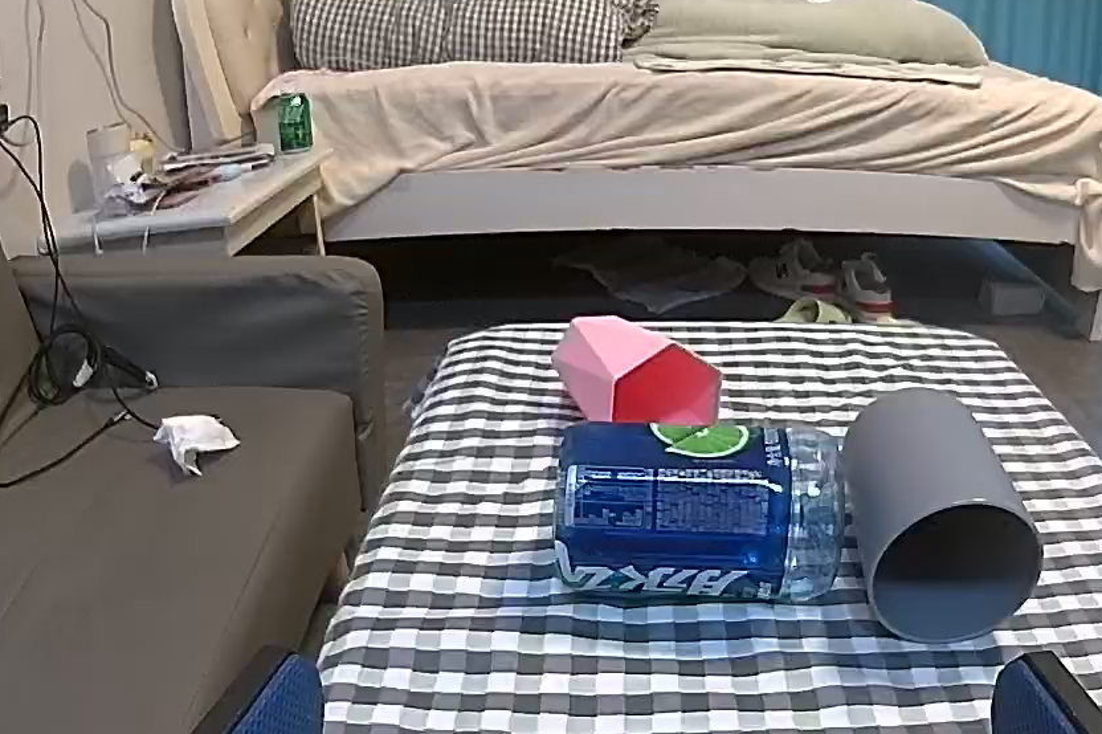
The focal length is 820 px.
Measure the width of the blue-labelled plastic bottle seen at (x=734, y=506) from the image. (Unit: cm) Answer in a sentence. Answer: The span of the blue-labelled plastic bottle seen at (x=734, y=506) from edge to edge is 6.7 centimetres.
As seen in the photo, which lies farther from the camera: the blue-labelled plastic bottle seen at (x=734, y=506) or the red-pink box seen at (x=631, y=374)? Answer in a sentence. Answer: Comparing the blue-labelled plastic bottle seen at (x=734, y=506) with the red-pink box seen at (x=631, y=374), the object at greater depth is the red-pink box.
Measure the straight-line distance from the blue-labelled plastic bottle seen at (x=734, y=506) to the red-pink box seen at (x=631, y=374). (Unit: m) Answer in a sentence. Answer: From the blue-labelled plastic bottle seen at (x=734, y=506) to the red-pink box seen at (x=631, y=374) it is 0.113 metres.
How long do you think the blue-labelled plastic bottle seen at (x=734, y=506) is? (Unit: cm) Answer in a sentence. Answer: Taking its longest dimension, the blue-labelled plastic bottle seen at (x=734, y=506) measures about 10.9 centimetres.
